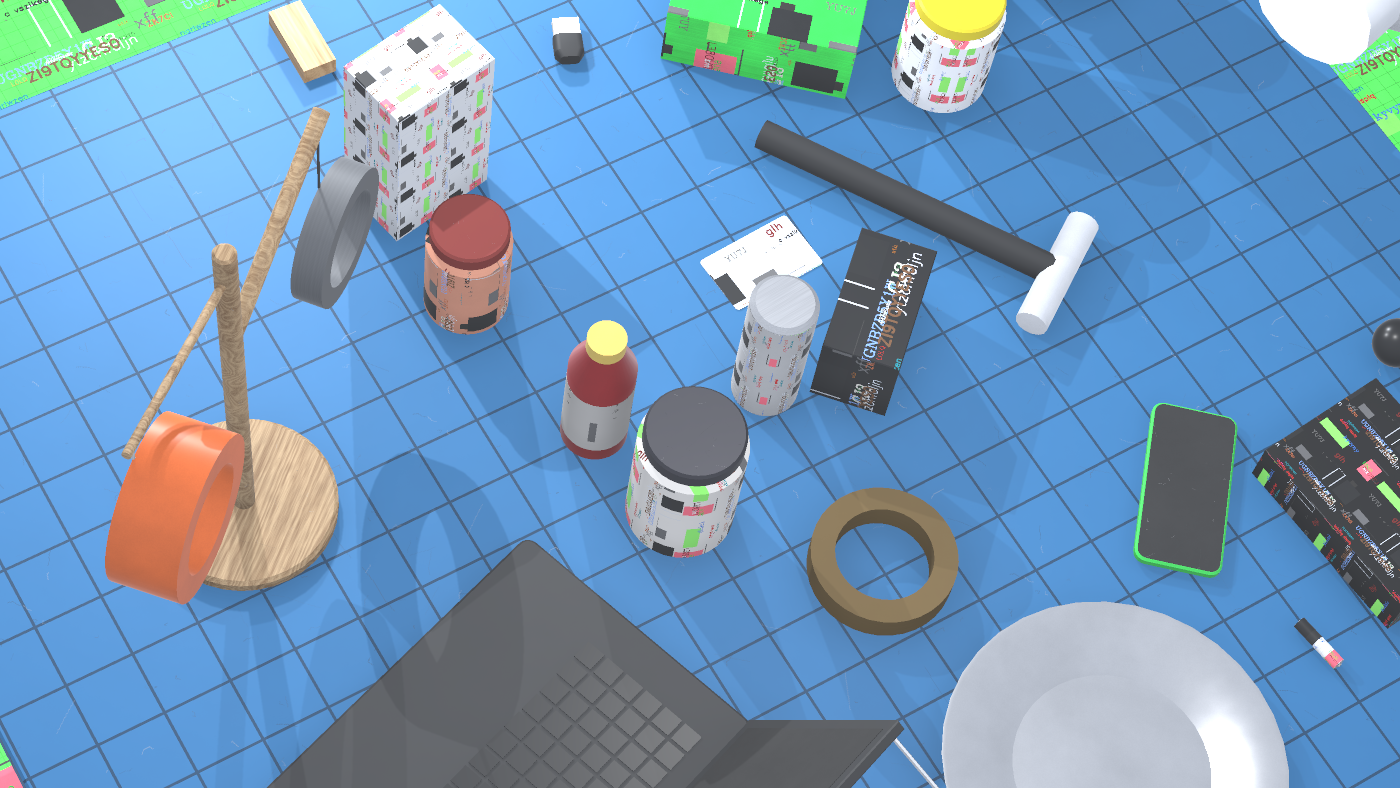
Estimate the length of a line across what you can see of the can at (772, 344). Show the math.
Actual span: about 5.1 cm
Edge pixels: (741, 336), (807, 353)
Span in the image = sqrt((807 - 741)^2 + (353 - 336)^2) = 68 px
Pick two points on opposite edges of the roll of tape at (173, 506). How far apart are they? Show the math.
Actual span: about 11.3 cm
Edge pixels: (145, 592), (202, 422)
Span in the image = sqrt((202 - 145)^2 + (592 - 422)^2) = 179 px
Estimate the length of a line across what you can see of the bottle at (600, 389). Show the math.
Actual span: about 5.1 cm
Edge pixels: (565, 384), (633, 394)
Span in the image = sqrt((633 - 565)^2 + (394 - 384)^2) = 69 px
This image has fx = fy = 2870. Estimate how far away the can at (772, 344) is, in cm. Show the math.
Distance from the camera = focal length * actual span / span in the image = 2870 * 5.1 / 68 = 215.2 cm
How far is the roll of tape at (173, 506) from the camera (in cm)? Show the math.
Distance from the camera = focal length * actual span / span in the image = 2870 * 11.3 / 179 = 181.2 cm
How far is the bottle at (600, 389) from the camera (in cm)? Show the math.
Distance from the camera = focal length * actual span / span in the image = 2870 * 5.1 / 69 = 212.1 cm
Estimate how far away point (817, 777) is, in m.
1.935
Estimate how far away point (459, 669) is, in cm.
210.3
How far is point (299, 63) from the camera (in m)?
2.342
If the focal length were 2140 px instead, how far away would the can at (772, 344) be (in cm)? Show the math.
Distance from the camera = focal length * actual span / span in the image = 2140 * 5.1 / 68 = 160.5 cm
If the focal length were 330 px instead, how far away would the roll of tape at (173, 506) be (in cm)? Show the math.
Distance from the camera = focal length * actual span / span in the image = 330 * 11.3 / 179 = 20.8 cm
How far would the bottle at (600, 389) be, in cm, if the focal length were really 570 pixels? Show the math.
Distance from the camera = focal length * actual span / span in the image = 570 * 5.1 / 69 = 42.1 cm
